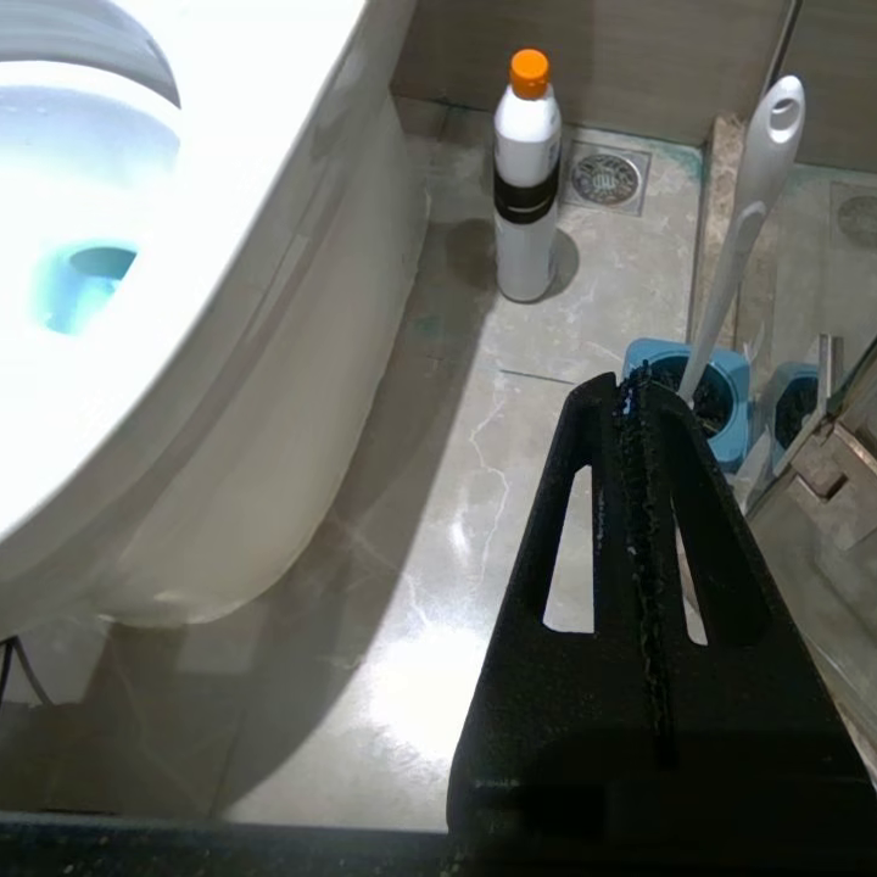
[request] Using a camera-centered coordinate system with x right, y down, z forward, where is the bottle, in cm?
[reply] (-1.2, -26.7, 64.2)
